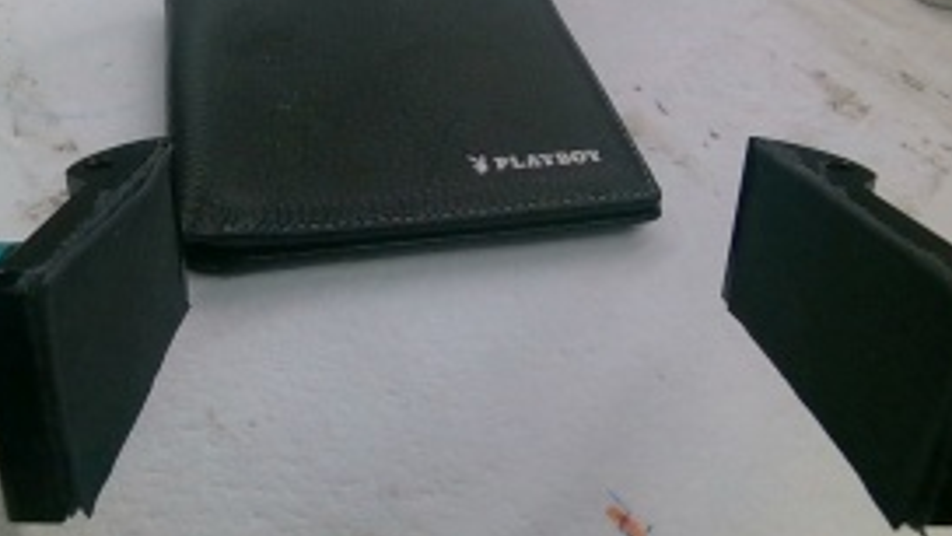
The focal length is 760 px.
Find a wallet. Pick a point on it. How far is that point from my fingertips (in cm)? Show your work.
Where the fingertips would meet: pixel (453, 225), depth ≈ 11.4 cm
Wallet: pixel (390, 113), depth ≈ 19.0 cm
Ahead = object depth − fingertip depth = 19.0 − 11.4 = 7.6 cm
Right of the fingertips ≈ -0.9 cm
Down from the fingertips ≈ -2.3 cm
Total distance = √(ahead² + right² + down²) = √(7.6² + (-0.9)² + (-2.3)²) = 8.0 cm
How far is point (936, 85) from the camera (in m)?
0.243
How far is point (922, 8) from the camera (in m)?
0.277
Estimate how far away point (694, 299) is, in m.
0.176
